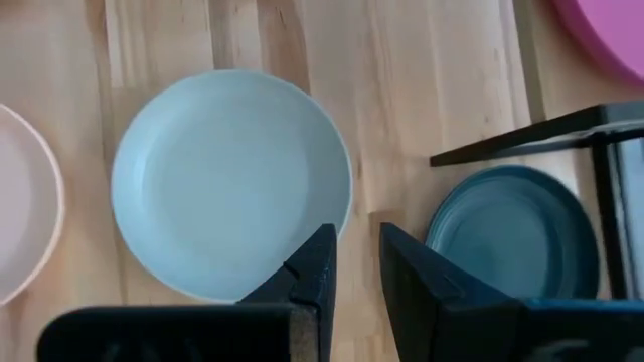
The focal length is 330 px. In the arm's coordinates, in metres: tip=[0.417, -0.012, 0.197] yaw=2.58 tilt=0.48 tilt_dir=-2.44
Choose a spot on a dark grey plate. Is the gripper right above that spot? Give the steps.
Dark grey plate: pixel (510, 230)
Going straight down, the gripper lands at: (305, 221)
Gap right in the picture ≈ 0.217 m
Gap up in the picture ≈ -0.011 m
Picture right, in the arm's axes = (cos(yaw), sin(yaw)) = (cos(2.58), sin(2.58)) = (-0.846, 0.533)
Picture up, in the arm's axes = (-sin(yaw), cos(yaw)) = (-0.533, -0.846)
Move = gap right × picture right + gap up × picture up = 0.217 × (-0.846, 0.533) + (-0.011) × (-0.533, -0.846) = (-0.178, 0.125) m
Target = tip + move = (0.417, -0.012) + (-0.178, 0.125) = (0.239, 0.113) m
Distance to move = √((-0.178)² + 0.125²) = 0.218 m
Lined up (within 0.02 m)? 0.218 ≥ 0.02, so no
